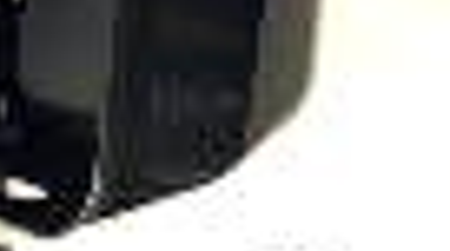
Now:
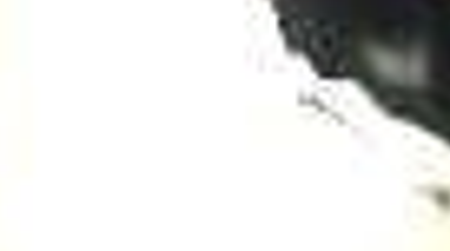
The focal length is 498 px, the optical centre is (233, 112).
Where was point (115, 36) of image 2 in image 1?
[435, 155]
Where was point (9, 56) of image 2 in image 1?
[336, 142]
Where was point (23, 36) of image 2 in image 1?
[356, 135]
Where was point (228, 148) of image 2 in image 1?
out of view
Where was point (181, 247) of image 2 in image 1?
out of view
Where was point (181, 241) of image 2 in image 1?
out of view
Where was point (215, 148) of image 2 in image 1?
out of view
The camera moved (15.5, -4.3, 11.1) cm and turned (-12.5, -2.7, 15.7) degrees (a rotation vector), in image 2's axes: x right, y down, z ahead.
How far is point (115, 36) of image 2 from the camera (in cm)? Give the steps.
Same point in image 1: (435, 155)
Lens distortion: too large to triangulate
Depth: about 14.6 cm
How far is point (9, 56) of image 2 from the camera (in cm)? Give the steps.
Same point in image 1: (336, 142)
Lens distortion: too large to triangulate
Depth: about 18.0 cm
